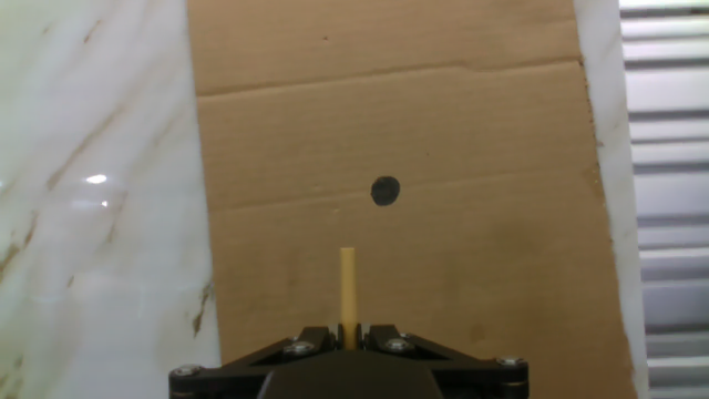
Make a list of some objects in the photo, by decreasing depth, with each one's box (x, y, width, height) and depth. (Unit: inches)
1. corrugated metal panel: [620, 0, 89, 399]; 14.9 in
2. brown cardboard sheet: [188, 0, 447, 399]; 14.5 in

